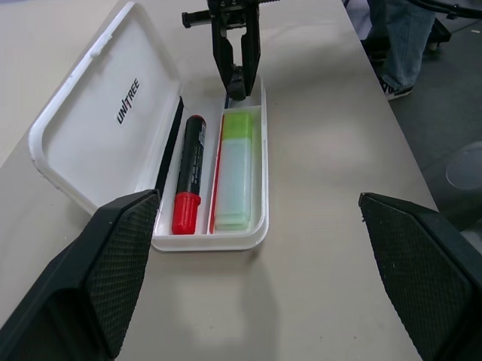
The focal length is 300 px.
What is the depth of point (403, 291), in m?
0.079
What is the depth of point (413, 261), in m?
0.074
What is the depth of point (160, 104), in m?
0.269
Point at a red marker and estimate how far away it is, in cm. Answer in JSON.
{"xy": [188, 199], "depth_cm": 21.9}
